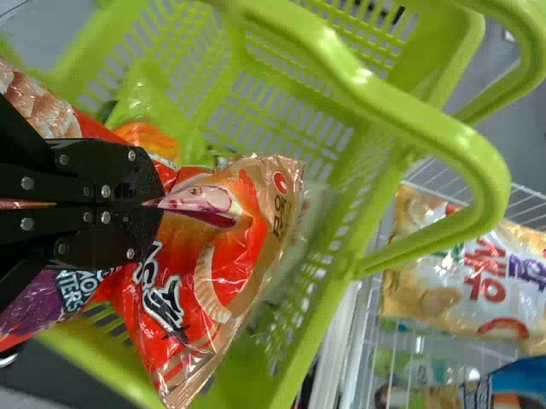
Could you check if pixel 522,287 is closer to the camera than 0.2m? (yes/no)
no
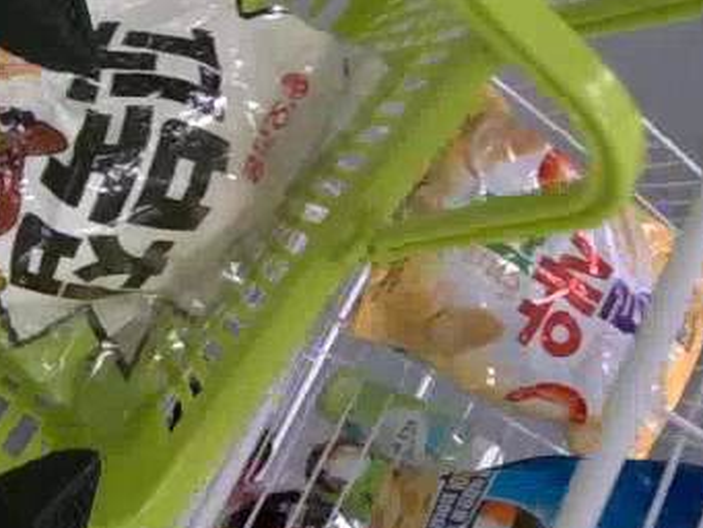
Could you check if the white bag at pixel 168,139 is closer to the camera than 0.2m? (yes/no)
no
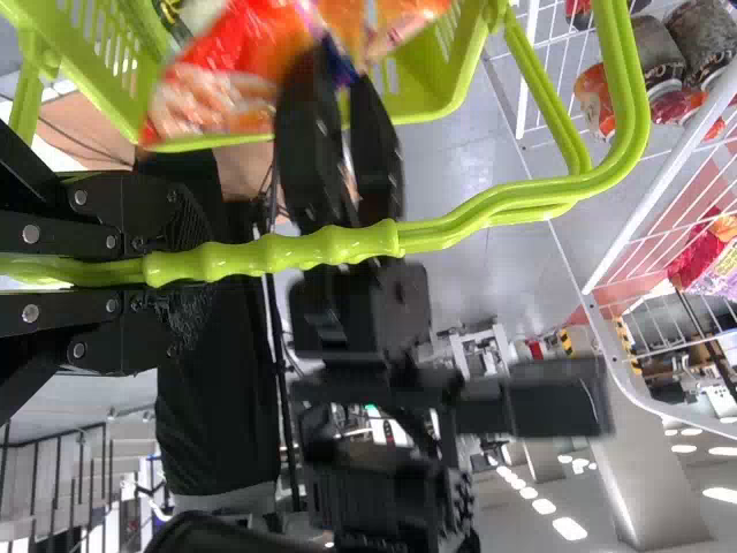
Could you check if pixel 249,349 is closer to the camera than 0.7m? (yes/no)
no
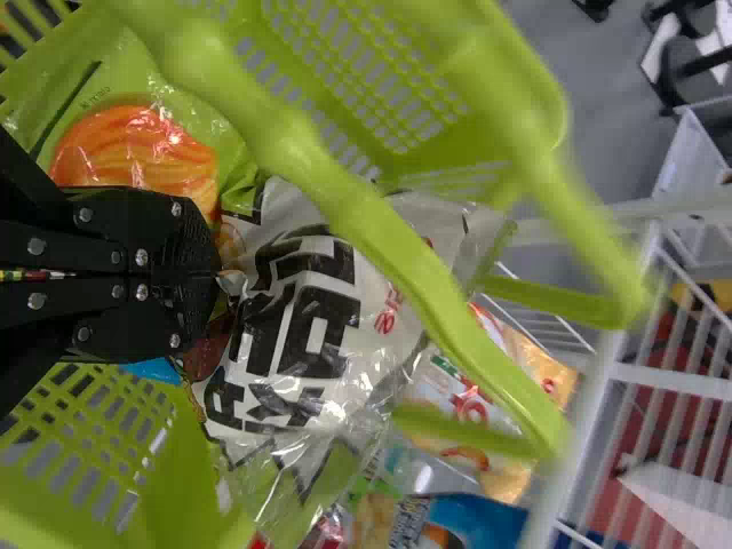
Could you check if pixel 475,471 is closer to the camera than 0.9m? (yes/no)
yes
